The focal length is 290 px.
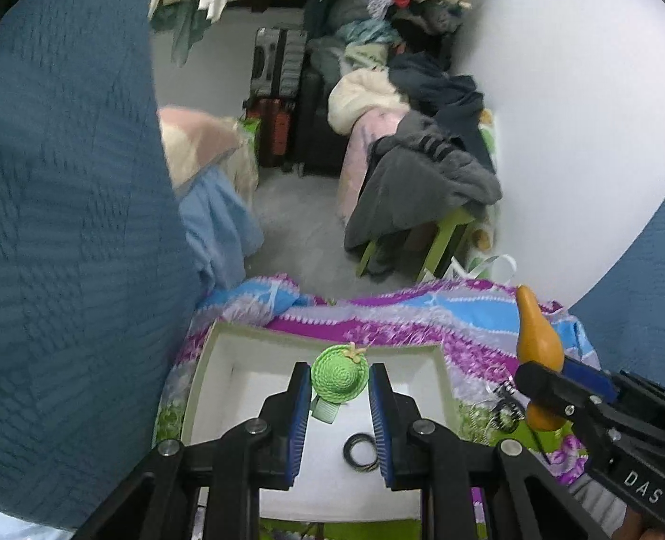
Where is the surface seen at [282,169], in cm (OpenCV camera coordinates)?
(-30.3, -60.8, 167.1)

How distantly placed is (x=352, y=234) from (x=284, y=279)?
1.996 feet

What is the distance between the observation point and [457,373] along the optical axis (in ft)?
1.247

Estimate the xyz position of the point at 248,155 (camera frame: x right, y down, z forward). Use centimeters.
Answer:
(-23.3, -32.2, 74.6)

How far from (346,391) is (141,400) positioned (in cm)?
23.5

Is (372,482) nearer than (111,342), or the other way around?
(111,342)

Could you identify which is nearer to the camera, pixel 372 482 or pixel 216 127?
pixel 372 482

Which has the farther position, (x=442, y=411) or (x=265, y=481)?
(x=442, y=411)

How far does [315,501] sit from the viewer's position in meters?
0.247

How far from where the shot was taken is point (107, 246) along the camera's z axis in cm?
18.6

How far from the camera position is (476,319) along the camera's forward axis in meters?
0.484

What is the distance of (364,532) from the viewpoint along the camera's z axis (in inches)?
8.76

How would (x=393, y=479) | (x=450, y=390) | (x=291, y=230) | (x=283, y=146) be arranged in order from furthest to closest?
(x=283, y=146)
(x=291, y=230)
(x=450, y=390)
(x=393, y=479)

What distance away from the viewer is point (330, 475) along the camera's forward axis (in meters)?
0.272

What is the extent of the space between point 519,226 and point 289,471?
990 mm

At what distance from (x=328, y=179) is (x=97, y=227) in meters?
1.589

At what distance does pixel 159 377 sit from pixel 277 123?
1.520 meters

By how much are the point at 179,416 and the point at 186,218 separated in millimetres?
273

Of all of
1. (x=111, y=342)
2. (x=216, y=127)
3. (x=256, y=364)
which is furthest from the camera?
(x=216, y=127)

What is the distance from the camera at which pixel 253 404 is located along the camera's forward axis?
32.3 cm

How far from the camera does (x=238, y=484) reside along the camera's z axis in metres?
0.052

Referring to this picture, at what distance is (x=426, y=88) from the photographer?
0.902 metres

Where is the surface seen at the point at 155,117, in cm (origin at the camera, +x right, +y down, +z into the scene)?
(-17.6, -15.6, 22.3)
